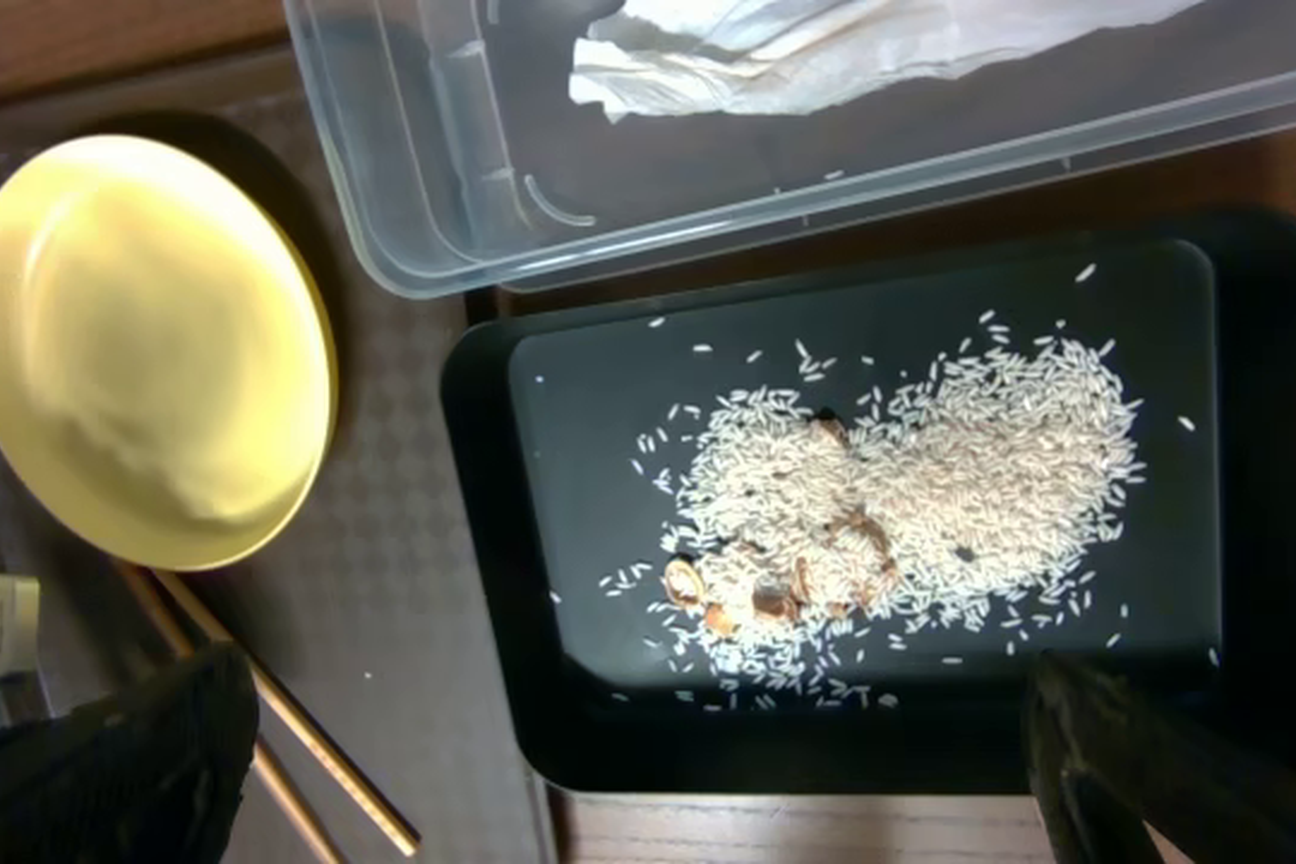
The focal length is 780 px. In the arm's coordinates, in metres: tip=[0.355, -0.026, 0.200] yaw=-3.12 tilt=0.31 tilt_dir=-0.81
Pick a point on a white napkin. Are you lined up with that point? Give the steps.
White napkin: pixel (680, 56)
Going straight down, the gripper lands at: (748, 413)
Gap right in the picture ≈ -0.024 m
Gap up in the picture ≈ 0.121 m
Picture right, in the arm's axes = (cos(yaw), sin(yaw)) = (cos(-3.12), sin(-3.12)) = (-1.000, -0.022)
Picture up, in the arm's axes = (-sin(yaw), cos(yaw)) = (0.022, -1.000)
Move = gap right × picture right + gap up × picture up = -0.024 × (-1.000, -0.022) + 0.121 × (0.022, -1.000) = (0.027, -0.120) m
New position = tip + move = (0.355, -0.026) + (0.027, -0.120) = (0.382, -0.146) m
Length of the move = √(0.027² + (-0.120)²) = 0.123 m
Lined up (within 0.02 m)? 0.123 ≥ 0.02, so no
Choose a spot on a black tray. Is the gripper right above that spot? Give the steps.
Black tray: pixel (1203, 296)
Going straight down, the gripper lands at: (748, 413)
Gap right in the picture ≈ 0.146 m
Gap up in the picture ≈ 0.046 m
Picture right, in the arm's axes = (cos(yaw), sin(yaw)) = (cos(-3.12), sin(-3.12)) = (-1.000, -0.022)
Picture up, in the arm's axes = (-sin(yaw), cos(yaw)) = (0.022, -1.000)
Move = gap right × picture right + gap up × picture up = 0.146 × (-1.000, -0.022) + 0.046 × (0.022, -1.000) = (-0.145, -0.049) m
New position = tip + move = (0.355, -0.026) + (-0.145, -0.049) = (0.210, -0.075) m
Length of the move = √((-0.145)² + (-0.049)²) = 0.153 m
Lined up (within 0.02 m)? 0.153 ≥ 0.02, so no
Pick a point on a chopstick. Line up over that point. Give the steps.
Chopstick: pixel (174, 637)
Going straight down, the gripper lands at: (748, 413)
Gap right in the picture ≈ -0.277 m
Gap up in the picture ≈ -0.124 m
Picture right, in the arm's axes = (cos(yaw), sin(yaw)) = (cos(-3.12), sin(-3.12)) = (-1.000, -0.022)
Picture up, in the arm's axes = (-sin(yaw), cos(yaw)) = (0.022, -1.000)
Move = gap right × picture right + gap up × picture up = -0.277 × (-1.000, -0.022) + (-0.124) × (0.022, -1.000) = (0.274, 0.130) m
New position = tip + move = (0.355, -0.026) + (0.274, 0.130) = (0.629, 0.104) m
Length of the move = √(0.274² + 0.130²) = 0.303 m
Lined up before moving (within 0.02 m)? 0.303 ≥ 0.02, so no
